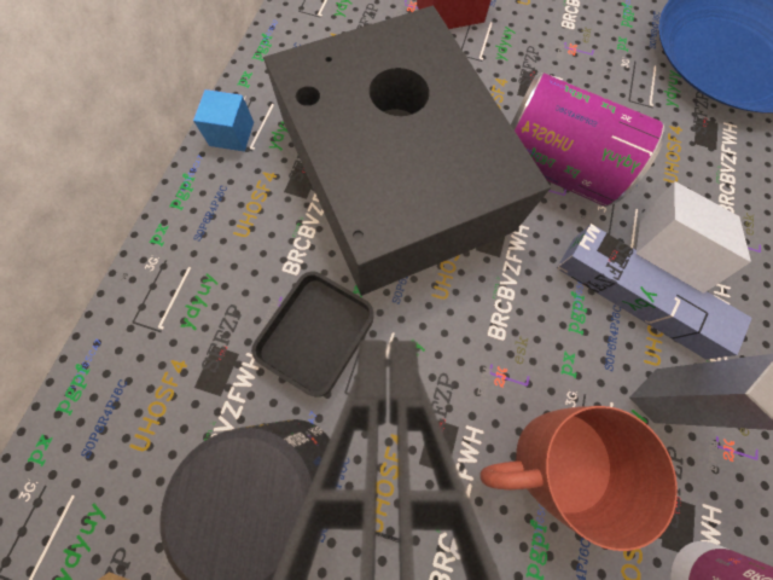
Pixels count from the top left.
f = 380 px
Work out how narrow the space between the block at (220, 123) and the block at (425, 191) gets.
28 mm.
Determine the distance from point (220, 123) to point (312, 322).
188 mm.
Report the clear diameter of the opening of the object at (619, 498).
76 mm.
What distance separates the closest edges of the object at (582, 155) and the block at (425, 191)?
8 mm.
